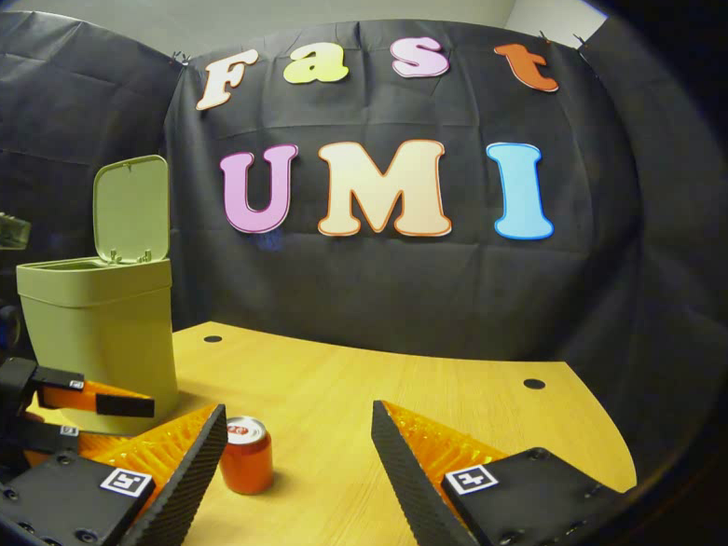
- d_depth(the spot at pixel (x=177, y=162), the spot at pixel (x=371, y=468)): 65.5cm.
- the spot at pixel (x=185, y=404) distance from lens: 38.8cm.
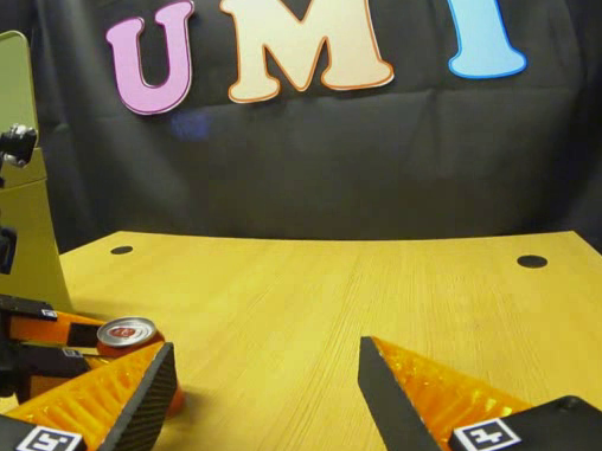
- d_depth(the spot at pixel (x=529, y=229), the spot at pixel (x=472, y=356)): 35.8cm.
- the spot at pixel (x=392, y=70) distance from lens: 68.7cm.
